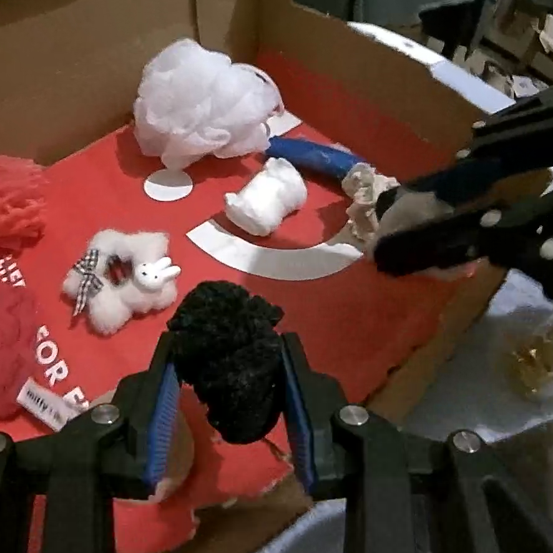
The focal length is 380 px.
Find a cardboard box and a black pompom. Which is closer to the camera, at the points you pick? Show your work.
Cardboard box: pixel (38, 68), depth: about 20.3 cm
Black pompom: pixel (228, 344), depth: about 9.9 cm
Compare the depths: 9.9 < 20.3
Answer: black pompom
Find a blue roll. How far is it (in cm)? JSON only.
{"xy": [308, 155], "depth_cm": 23.9}
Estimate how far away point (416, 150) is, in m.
0.239
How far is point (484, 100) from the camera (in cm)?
32.2
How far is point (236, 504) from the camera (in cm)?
12.7
